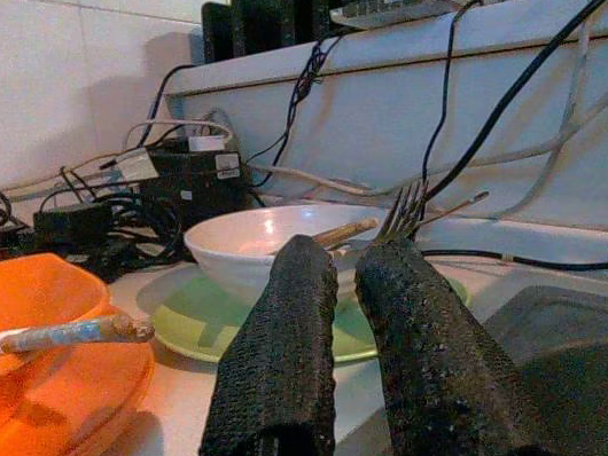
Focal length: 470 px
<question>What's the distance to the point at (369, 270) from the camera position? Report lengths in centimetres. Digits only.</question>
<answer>9.4</answer>
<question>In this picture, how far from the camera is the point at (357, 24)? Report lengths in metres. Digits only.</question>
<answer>0.467</answer>
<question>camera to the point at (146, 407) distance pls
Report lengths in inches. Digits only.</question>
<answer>9.9</answer>
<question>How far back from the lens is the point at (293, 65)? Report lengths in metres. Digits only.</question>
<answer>0.572</answer>
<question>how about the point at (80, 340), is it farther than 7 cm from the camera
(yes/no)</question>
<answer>yes</answer>
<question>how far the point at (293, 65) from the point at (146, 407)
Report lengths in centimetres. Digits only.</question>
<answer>44.5</answer>
